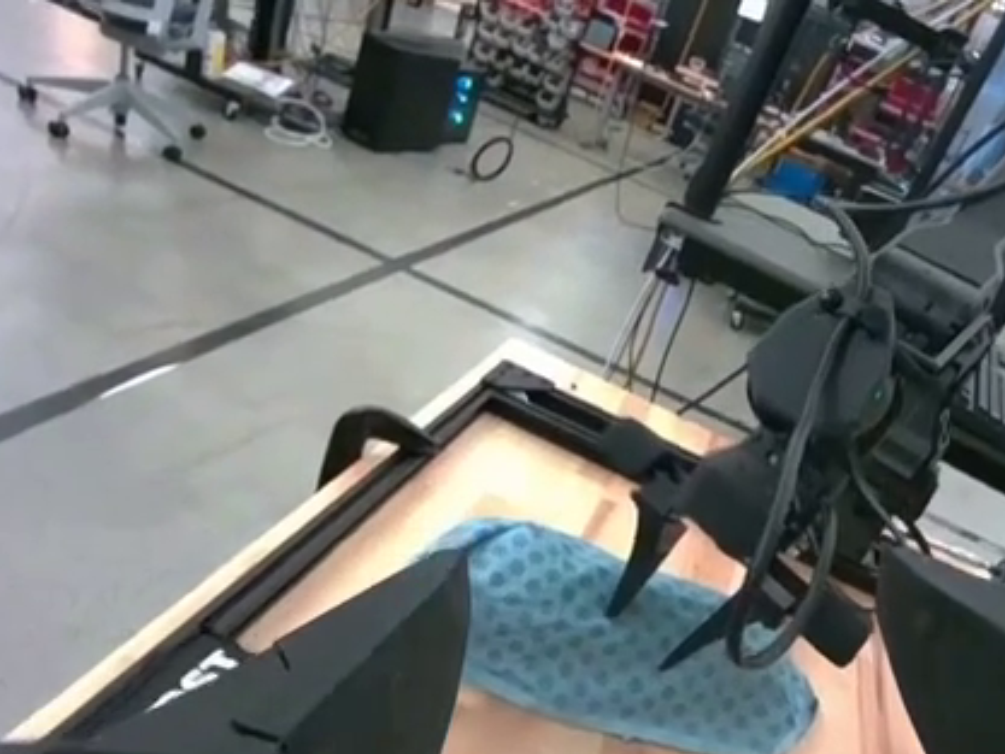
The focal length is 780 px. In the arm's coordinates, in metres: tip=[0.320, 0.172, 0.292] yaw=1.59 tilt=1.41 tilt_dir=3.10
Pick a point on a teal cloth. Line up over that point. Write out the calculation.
Teal cloth: at (603, 651)
Where the gripper would land: below the picture
Gap right in the picture ≈ 0.076 m
Gap up in the picture ≈ 0.266 m
Picture right, in the arm's axes = (cos(yaw), sin(yaw)) = (cos(1.59), sin(1.59)) = (-0.019, 1.000)
Picture up, in the arm's axes = (-sin(yaw), cos(yaw)) = (-1.000, -0.019)
Move = gap right × picture right + gap up × picture up = 0.076 × (-0.019, 1.000) + 0.266 × (-1.000, -0.019) = (-0.267, 0.071) m
New position = tip + move = (0.320, 0.172) + (-0.267, 0.071) = (0.053, 0.243) m
Length of the move = √((-0.267)² + 0.071²) = 0.276 m
Lined up to begin with (within 0.02 m)? 0.276 ≥ 0.02, so no
